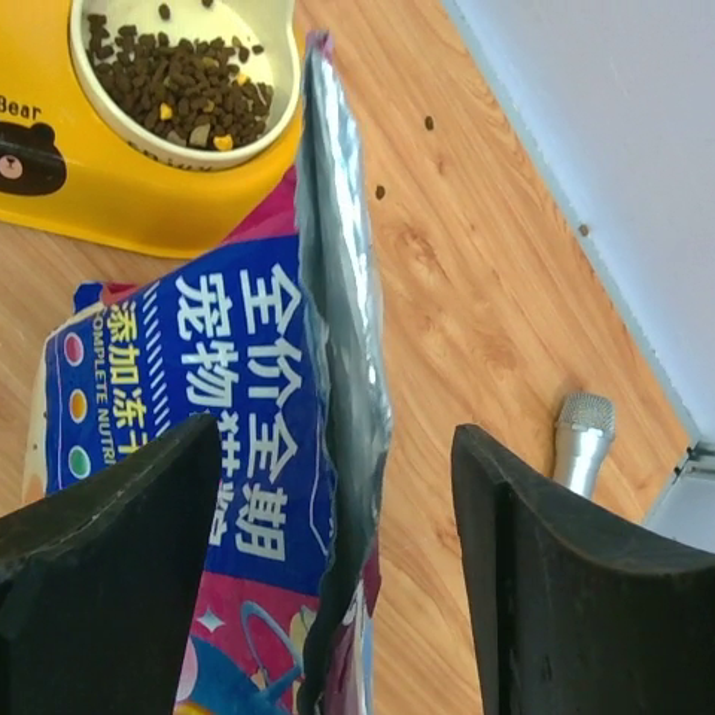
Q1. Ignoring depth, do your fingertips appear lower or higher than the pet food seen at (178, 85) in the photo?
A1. lower

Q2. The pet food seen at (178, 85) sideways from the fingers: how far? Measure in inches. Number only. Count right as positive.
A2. -3.8

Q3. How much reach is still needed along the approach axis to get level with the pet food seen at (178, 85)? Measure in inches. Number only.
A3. 10.3

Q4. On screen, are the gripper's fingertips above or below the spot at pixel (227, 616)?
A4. above

